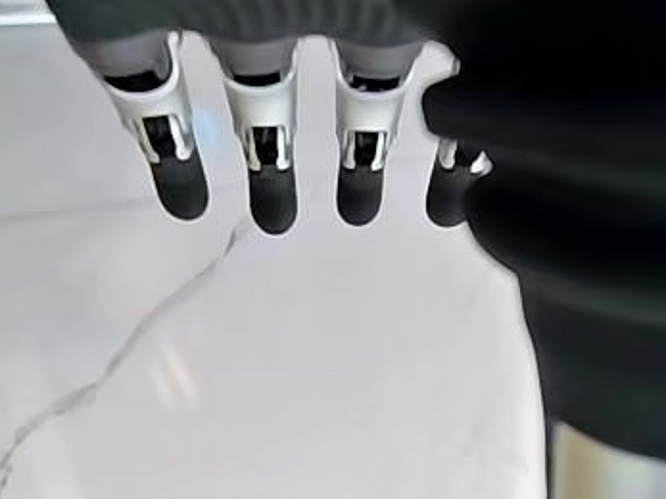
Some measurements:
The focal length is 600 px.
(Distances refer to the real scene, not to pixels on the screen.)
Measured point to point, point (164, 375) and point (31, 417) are eleven centimetres apart.
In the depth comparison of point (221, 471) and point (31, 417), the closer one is point (31, 417).
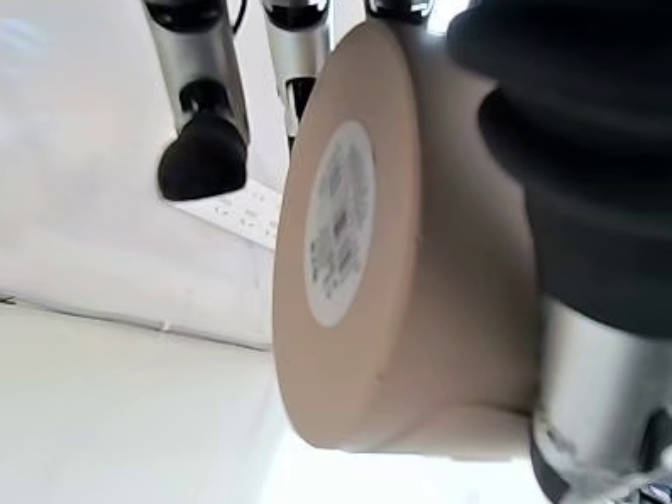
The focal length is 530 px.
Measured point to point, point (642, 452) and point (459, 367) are three centimetres apart.
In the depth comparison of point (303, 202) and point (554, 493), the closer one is point (554, 493).
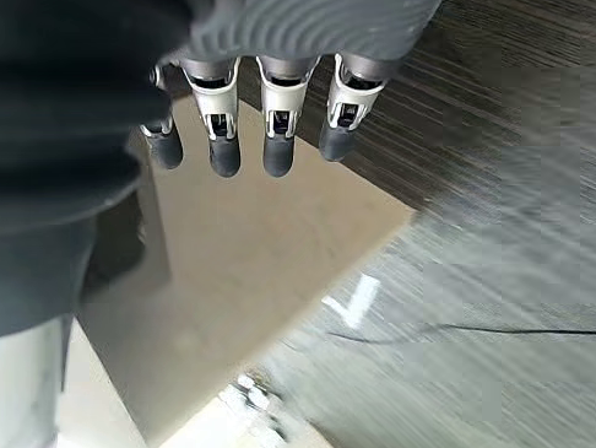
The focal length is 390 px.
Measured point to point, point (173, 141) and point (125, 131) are sixteen centimetres apart.
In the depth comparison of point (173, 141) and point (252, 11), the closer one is point (252, 11).
